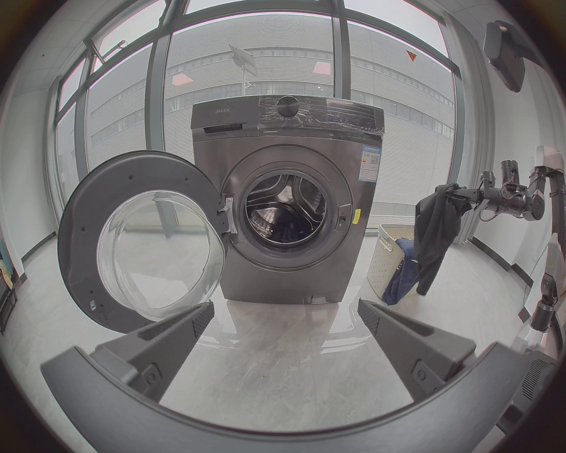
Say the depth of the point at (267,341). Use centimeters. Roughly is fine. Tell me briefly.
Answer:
The point at (267,341) is at a depth of 53 cm.
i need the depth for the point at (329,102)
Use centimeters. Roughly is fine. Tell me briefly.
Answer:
The point at (329,102) sits 34 cm from the camera.
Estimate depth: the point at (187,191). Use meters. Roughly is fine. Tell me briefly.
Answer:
Along the camera's viewing axis, the point at (187,191) is 0.33 m out.
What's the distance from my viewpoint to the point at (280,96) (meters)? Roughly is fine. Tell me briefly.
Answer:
Looking through the camera, the point at (280,96) is about 0.34 m away.
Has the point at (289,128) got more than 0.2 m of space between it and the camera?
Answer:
yes
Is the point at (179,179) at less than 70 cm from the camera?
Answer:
yes
